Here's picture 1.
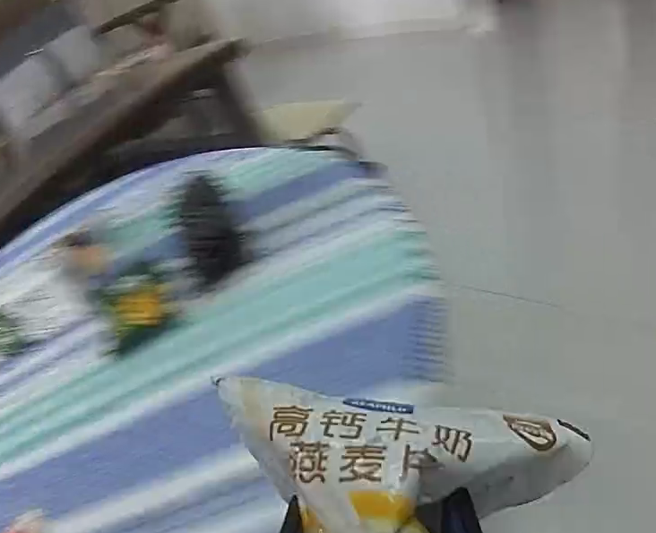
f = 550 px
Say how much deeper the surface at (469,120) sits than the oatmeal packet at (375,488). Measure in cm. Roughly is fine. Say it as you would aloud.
One hundred forty-four centimetres.
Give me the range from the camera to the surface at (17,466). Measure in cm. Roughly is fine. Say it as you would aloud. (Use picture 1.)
Twenty-nine centimetres.
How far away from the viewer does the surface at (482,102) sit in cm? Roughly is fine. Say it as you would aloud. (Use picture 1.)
One hundred sixty-three centimetres.
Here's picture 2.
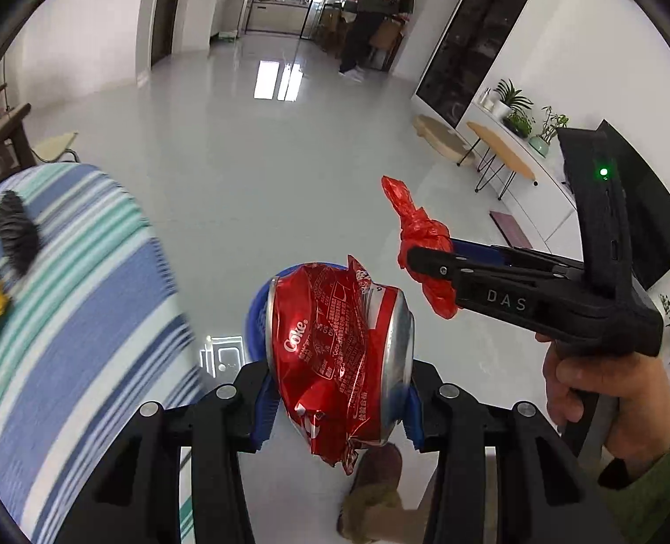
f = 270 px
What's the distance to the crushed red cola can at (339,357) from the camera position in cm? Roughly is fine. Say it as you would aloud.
Nine centimetres.
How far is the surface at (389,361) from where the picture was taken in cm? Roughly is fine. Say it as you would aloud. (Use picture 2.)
Eight centimetres.
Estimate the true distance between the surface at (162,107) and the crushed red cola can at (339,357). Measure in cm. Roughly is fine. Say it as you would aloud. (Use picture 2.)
One hundred seventy-three centimetres.
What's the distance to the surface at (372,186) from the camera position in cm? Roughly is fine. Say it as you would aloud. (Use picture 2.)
One hundred nine centimetres.
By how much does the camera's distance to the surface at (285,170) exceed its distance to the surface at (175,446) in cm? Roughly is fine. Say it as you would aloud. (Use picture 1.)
Twenty-two centimetres.
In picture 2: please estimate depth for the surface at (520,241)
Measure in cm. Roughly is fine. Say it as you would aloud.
One hundred twenty-five centimetres.
